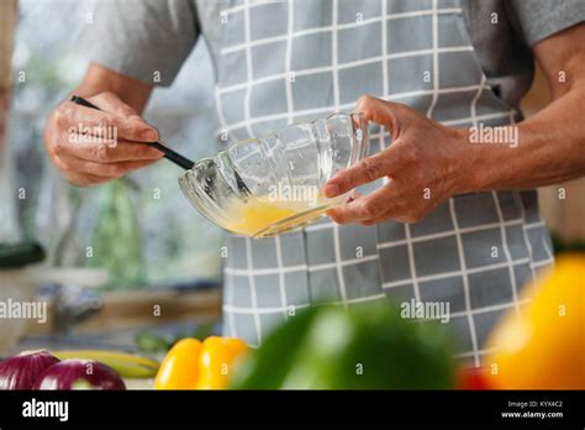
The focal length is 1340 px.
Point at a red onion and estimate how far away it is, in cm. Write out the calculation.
Position in the image: (79, 376)
Edges: (38, 376), (119, 377)
Size in pixels = sqrt((119 - 38)**2 + (377 - 376)**2) = 81 px
Physical size ~ 6.8 cm
Distance from the camera = focal length * physical size / size in pixels = 1340 * 6.8 / 81 = 112.5 cm
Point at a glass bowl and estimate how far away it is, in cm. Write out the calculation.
Position in the image: (275, 176)
Edges: (196, 208), (367, 136)
Size in pixels = sqrt((367 - 196)**2 + (208 - 136)**2) = 186 px
Physical size ~ 18.0 cm
Distance from the camera = focal length * physical size / size in pixels = 1340 * 18.0 / 186 = 129.7 cm
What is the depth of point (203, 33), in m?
1.671
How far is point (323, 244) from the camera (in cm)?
159.1
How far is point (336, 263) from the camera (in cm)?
158.5
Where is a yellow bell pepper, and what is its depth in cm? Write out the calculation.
Position in the image: (200, 363)
Edges: (154, 379), (248, 347)
Size in pixels = sqrt((248 - 154)**2 + (379 - 347)**2) = 99 px
Physical size ~ 8.8 cm
Distance from the camera = focal length * physical size / size in pixels = 1340 * 8.8 / 99 = 119.1 cm
